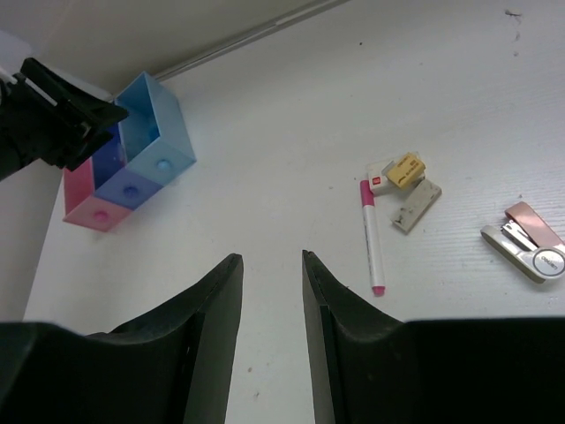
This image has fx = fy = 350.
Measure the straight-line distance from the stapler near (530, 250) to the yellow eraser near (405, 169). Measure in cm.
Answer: Straight line: 12.5 cm.
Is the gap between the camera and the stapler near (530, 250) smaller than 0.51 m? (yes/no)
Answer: Yes
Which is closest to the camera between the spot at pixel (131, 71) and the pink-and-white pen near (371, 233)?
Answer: It's the pink-and-white pen near (371, 233).
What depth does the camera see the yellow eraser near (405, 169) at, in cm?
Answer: About 34.2 cm from the camera.
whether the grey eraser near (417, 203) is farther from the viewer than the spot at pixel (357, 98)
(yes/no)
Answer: No
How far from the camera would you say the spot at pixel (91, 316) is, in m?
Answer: The spot at pixel (91, 316) sits about 0.556 m away.
